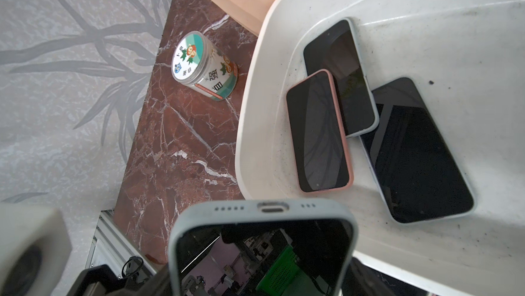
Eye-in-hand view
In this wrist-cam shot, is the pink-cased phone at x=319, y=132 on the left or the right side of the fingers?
Right, judging by the image.
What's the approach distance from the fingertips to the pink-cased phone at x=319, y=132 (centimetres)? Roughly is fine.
Around 18 cm to go.
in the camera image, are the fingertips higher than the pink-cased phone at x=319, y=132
No.
